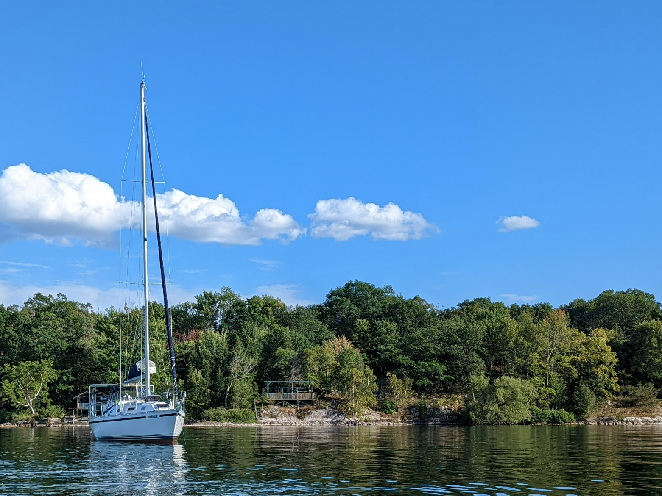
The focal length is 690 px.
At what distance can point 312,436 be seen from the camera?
5370 cm

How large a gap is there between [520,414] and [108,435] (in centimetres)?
4559

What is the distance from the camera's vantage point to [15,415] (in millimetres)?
77575

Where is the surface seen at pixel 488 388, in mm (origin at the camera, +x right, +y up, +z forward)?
(17362, -15486, 76626)

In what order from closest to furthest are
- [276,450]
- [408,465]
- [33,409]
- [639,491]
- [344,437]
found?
1. [639,491]
2. [408,465]
3. [276,450]
4. [344,437]
5. [33,409]

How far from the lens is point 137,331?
77.7m

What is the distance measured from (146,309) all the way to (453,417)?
143 feet

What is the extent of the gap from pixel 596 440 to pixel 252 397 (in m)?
42.3

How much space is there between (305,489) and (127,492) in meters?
6.11

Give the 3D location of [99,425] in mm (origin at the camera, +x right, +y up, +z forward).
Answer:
(-16046, -12275, 47545)

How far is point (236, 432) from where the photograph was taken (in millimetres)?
59492

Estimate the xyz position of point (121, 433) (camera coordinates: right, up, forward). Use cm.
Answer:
(-1408, -1246, 4621)

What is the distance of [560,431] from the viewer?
198 feet

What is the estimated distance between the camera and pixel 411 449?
39.2 metres

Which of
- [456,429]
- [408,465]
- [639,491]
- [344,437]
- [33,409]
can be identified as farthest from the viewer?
[33,409]

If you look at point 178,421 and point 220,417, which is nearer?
point 178,421

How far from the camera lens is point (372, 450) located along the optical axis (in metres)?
38.6

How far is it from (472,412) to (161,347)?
1391 inches

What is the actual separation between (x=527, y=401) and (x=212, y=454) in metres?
48.3

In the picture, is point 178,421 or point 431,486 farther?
point 178,421

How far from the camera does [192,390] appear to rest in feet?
257

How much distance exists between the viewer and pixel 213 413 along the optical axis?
247 feet

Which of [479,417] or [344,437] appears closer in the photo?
[344,437]
